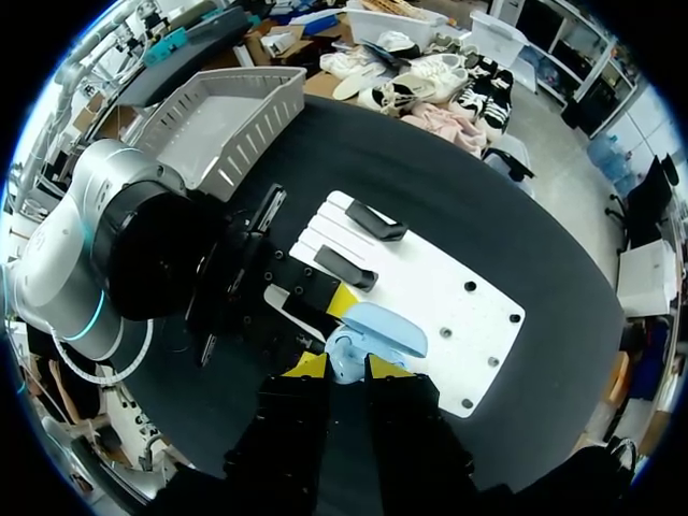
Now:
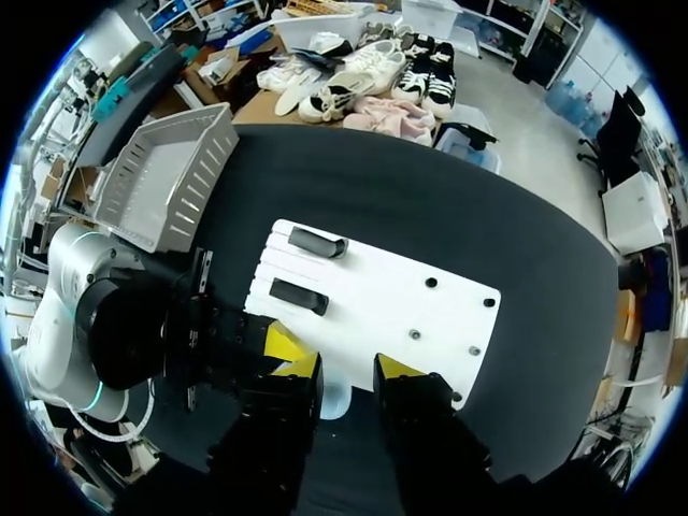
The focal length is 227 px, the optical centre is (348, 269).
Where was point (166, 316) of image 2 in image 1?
[212, 248]
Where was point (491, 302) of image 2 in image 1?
[517, 318]
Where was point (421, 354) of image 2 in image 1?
[447, 353]
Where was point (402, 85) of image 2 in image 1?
[461, 101]
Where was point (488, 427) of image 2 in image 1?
[485, 442]
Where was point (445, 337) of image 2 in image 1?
[471, 341]
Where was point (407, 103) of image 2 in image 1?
[463, 119]
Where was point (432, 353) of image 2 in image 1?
[457, 354]
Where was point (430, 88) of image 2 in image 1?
[486, 110]
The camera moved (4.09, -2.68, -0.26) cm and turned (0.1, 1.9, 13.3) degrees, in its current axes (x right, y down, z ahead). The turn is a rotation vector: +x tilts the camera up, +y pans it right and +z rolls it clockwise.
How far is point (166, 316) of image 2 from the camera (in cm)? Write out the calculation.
Match in image 1: (212, 248)
Lens distortion: too large to triangulate
Depth by eye ≈ 12.1 cm
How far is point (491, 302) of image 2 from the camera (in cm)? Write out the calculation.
Match in image 1: (517, 318)
Lens distortion: too large to triangulate
Depth by eye ≈ 23.1 cm
